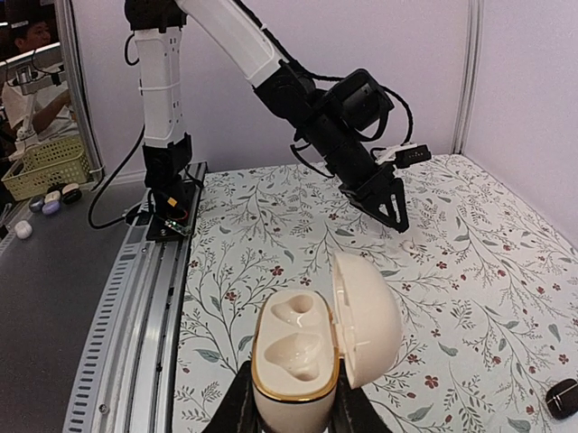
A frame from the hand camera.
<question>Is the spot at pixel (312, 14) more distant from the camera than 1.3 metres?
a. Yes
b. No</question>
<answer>b</answer>
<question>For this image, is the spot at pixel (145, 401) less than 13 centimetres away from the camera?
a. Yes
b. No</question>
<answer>b</answer>
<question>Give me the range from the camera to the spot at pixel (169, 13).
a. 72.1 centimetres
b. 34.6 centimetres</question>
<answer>b</answer>
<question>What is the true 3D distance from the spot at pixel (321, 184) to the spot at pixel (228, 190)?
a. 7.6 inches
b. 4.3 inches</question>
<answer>a</answer>
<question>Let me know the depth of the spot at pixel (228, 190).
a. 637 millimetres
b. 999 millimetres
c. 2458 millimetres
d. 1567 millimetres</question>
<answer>a</answer>
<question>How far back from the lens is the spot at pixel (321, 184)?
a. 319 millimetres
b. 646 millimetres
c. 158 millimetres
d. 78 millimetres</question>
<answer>b</answer>
